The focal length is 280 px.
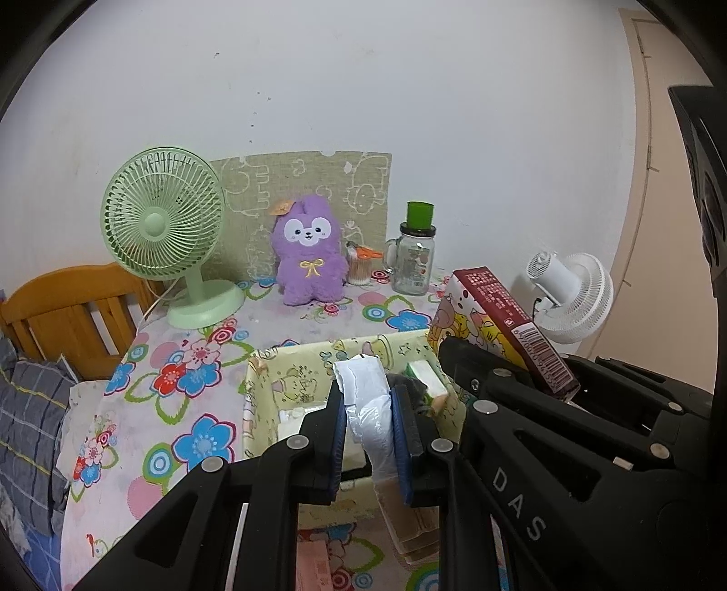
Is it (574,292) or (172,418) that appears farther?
(574,292)

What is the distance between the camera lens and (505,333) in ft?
0.325

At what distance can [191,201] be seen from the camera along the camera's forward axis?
31.6cm

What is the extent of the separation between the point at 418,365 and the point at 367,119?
514 mm

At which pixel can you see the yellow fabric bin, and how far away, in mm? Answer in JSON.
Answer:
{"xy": [259, 409], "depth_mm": 222}

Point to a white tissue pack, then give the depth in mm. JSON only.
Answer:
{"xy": [366, 400], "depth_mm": 106}

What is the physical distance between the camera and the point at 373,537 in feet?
0.642

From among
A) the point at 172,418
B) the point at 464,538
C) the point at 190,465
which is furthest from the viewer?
the point at 172,418

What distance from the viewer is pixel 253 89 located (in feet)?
1.277

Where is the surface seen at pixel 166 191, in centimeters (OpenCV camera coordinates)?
(-27.7, -17.5, 28.6)

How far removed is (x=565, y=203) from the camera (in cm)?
69.8

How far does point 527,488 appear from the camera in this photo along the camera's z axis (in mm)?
41

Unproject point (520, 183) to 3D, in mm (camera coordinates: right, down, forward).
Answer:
(434, -379, 636)

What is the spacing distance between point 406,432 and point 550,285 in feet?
2.460

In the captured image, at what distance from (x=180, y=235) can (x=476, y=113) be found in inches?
26.95

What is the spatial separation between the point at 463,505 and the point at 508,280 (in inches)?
34.98

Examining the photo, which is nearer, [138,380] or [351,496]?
[351,496]

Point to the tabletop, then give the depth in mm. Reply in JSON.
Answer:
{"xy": [149, 400], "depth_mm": 297}

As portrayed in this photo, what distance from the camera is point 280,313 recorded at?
504 millimetres

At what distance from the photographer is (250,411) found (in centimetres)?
20.0
